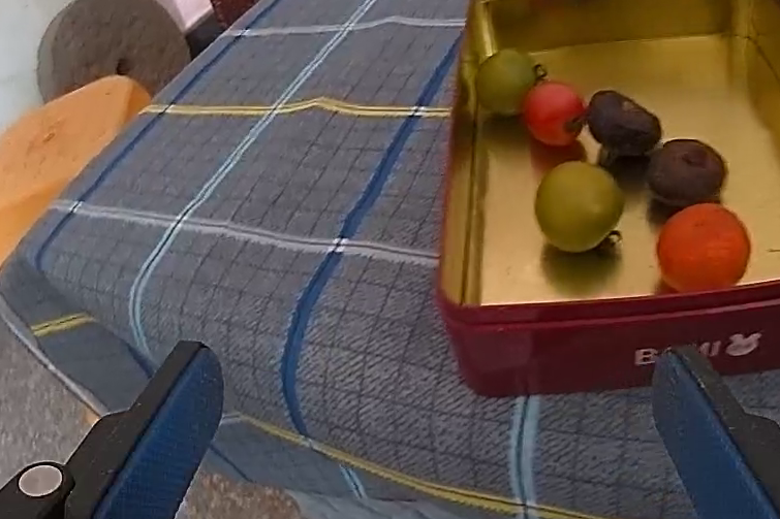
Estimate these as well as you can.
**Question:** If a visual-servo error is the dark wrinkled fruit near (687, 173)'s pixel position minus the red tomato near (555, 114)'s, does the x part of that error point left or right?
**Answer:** right

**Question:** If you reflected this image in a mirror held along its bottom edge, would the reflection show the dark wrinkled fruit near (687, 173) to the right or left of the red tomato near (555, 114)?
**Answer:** right

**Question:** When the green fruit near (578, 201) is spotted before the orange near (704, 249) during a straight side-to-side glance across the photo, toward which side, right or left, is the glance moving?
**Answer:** right

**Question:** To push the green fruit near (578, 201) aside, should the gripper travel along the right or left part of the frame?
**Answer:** right

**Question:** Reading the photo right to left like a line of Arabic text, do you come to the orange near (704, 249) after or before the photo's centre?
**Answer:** before

